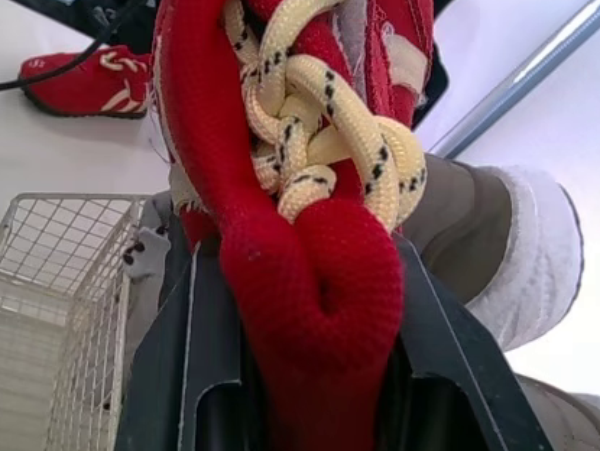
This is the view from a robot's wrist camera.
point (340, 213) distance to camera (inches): 2.5
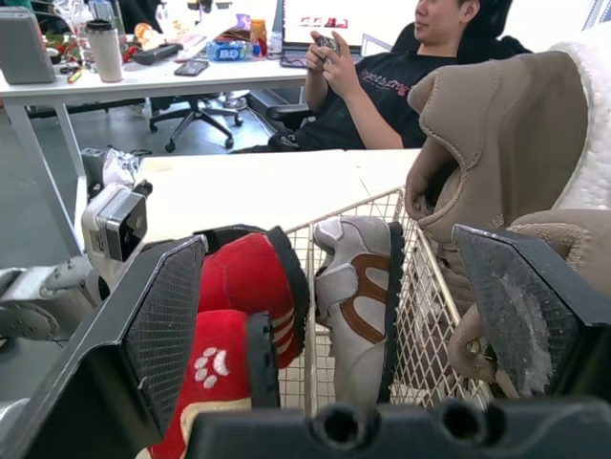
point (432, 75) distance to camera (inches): 7.4
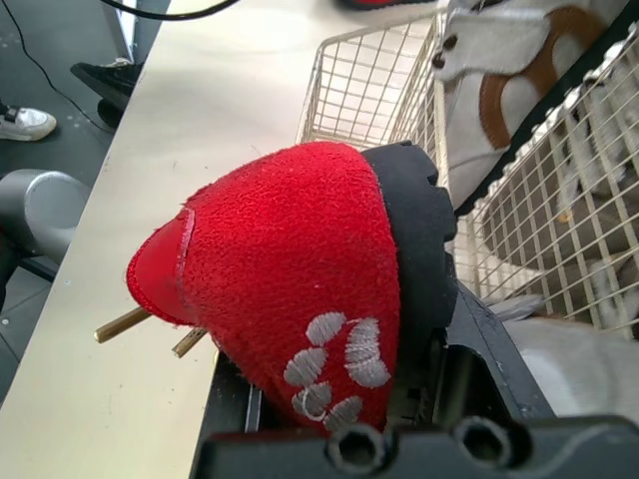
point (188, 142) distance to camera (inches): 12.7
